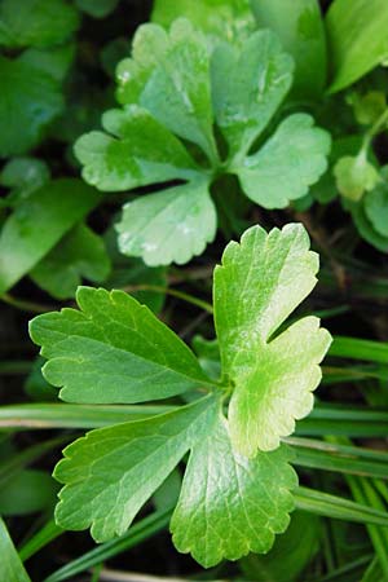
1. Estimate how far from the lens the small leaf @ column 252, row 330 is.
Roughly 8.0 in from the viewpoint.
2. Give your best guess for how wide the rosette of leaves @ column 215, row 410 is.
2.0 in wide.
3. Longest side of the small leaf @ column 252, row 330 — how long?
1.4 in.
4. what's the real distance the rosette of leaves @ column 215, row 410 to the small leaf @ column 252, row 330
Roughly 0.7 in in a straight line.
